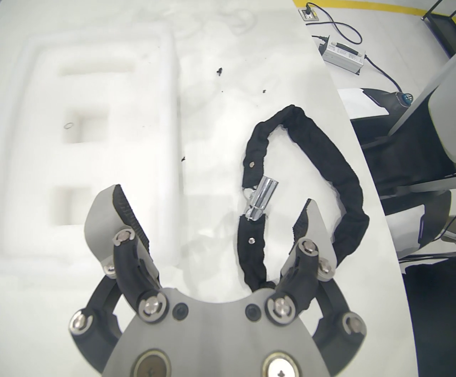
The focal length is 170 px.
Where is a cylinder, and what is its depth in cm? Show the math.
Position in the image: (262, 199)
Endpoints: (249, 219), (269, 178)
Size in pixels = sqrt((269 - 249)**2 + (219 - 178)**2) = 46 px
Physical size ~ 4.9 cm
Distance from the camera = focal length * physical size / size in pixels = 170 * 4.9 / 46 = 18.1 cm
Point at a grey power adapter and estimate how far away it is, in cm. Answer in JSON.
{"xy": [343, 57], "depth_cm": 96.4}
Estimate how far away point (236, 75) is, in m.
0.257
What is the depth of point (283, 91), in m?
0.256
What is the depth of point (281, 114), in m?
0.219
